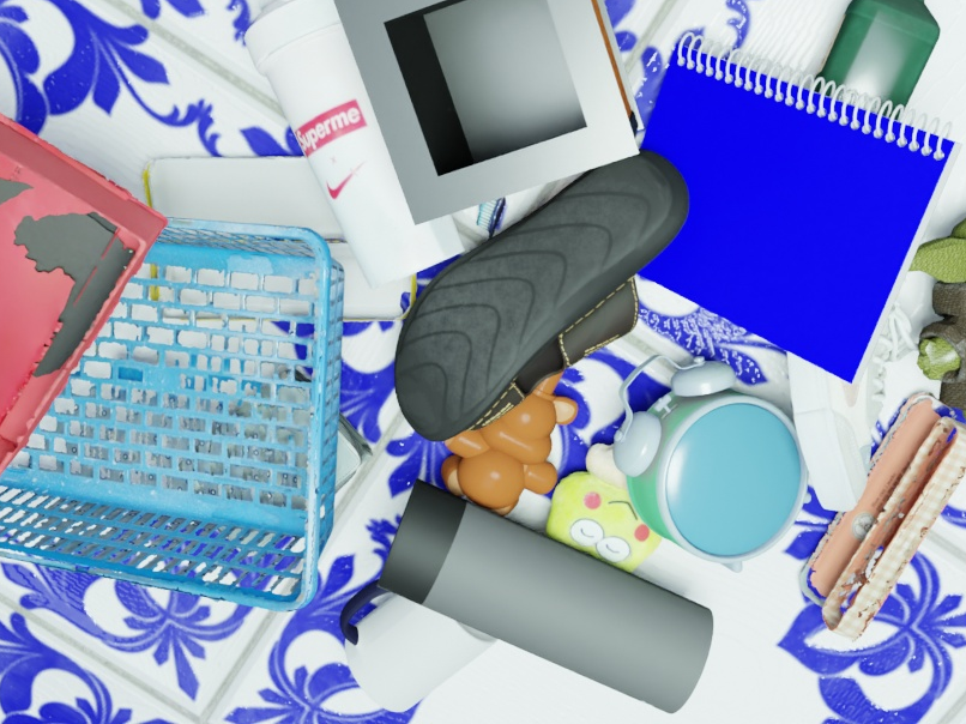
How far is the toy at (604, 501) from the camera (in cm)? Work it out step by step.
Edges: (563, 477), (650, 556)
Actual span across the line of sight ≈ 8.9 cm
Span in pixels = √((650 - 563)² + (556 - 477)²) = 118 px
Focal length ≈ 1100 px
Distance = focal length × actual span / span in pixels = 1100 × 8.9 / 118 = 83.0 cm
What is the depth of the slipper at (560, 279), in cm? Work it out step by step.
Edges: (396, 394), (688, 197)
Actual span across the line of sight ≈ 25.4 cm
Span in pixels = √((688 - 396)² + (394 - 197)²) = 352 px
Distance = focal length × actual span / span in pixels = 1100 × 25.4 / 352 = 79.4 cm
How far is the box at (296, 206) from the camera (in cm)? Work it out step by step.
Edges: (151, 161), (406, 309)
Actual span across the line of sight ≈ 22.3 cm
Span in pixels = √((406 - 151)² + (309 - 161)²) = 295 px
Distance = focal length × actual span / span in pixels = 1100 × 22.3 / 295 = 83.2 cm
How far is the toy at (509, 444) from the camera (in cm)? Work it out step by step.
Edges: (446, 487), (577, 405)
Actual span across the line of sight ≈ 11.8 cm
Span in pixels = √((577 - 446)² + (487 - 405)²) = 155 px
Distance = focal length × actual span / span in pixels = 1100 × 11.8 / 155 = 83.7 cm
